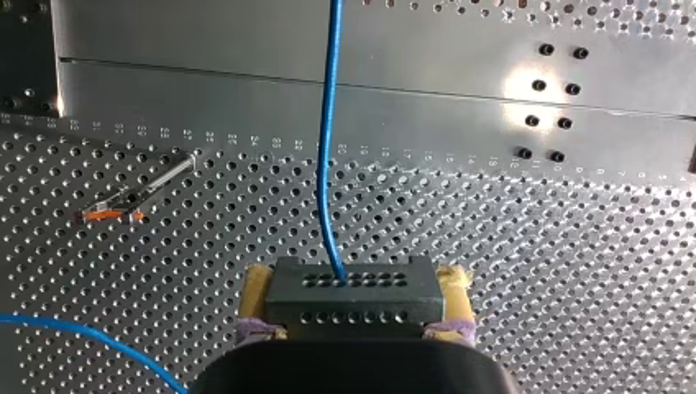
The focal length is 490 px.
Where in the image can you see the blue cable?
(327, 148)

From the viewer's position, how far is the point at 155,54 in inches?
16.64

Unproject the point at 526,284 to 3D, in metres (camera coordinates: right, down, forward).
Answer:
(0.175, 0.074, 0.494)

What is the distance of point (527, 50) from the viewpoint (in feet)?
1.396

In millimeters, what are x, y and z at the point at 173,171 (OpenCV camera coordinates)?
(-145, -32, 407)

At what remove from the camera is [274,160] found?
1.483 ft

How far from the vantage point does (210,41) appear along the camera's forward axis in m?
0.420

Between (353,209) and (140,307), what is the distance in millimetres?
236

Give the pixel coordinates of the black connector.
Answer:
[353,294]

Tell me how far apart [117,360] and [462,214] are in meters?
0.380

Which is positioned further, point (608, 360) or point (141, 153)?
point (608, 360)

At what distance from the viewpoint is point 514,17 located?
1.370 feet

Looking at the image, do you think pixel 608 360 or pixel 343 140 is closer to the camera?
pixel 343 140

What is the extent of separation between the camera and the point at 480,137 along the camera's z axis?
17.63 inches

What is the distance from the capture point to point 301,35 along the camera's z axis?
1.377 feet

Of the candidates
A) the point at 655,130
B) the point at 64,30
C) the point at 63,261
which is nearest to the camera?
the point at 64,30

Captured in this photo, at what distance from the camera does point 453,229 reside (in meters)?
0.474

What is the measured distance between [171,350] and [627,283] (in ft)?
1.532

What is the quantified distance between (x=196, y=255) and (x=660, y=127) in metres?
0.446
